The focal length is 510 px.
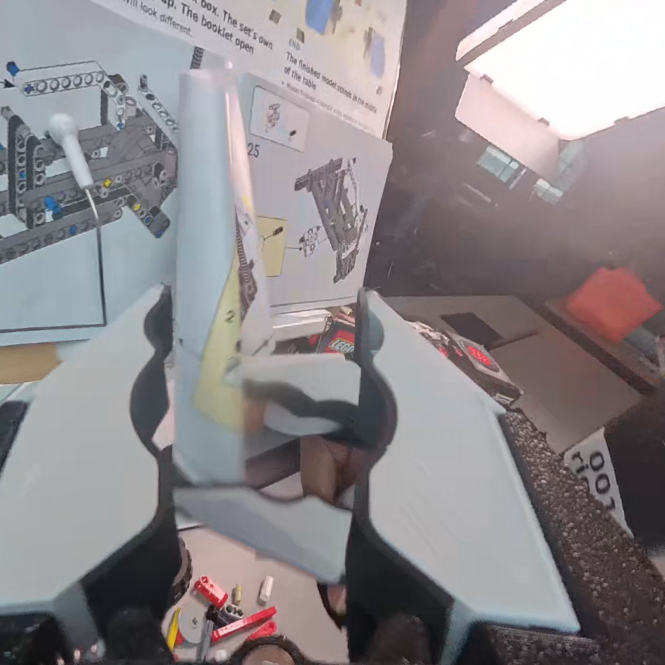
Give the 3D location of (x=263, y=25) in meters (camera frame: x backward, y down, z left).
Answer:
(-0.258, -0.152, 0.037)

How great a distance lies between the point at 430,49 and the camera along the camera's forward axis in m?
0.649

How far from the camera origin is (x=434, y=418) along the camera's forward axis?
0.307ft

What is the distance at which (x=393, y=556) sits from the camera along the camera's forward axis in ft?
0.227

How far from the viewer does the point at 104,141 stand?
0.611 feet

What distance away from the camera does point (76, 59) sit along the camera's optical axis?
0.560 ft

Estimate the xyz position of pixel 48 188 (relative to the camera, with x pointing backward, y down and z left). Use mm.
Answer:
(-173, -51, 102)

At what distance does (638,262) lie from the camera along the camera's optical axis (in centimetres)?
465.3

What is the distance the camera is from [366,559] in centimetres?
7.3

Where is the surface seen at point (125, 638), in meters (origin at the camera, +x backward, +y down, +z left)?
(-0.054, 0.035, 0.023)

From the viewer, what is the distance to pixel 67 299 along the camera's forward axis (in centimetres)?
18.9

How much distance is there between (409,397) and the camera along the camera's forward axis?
0.321 feet
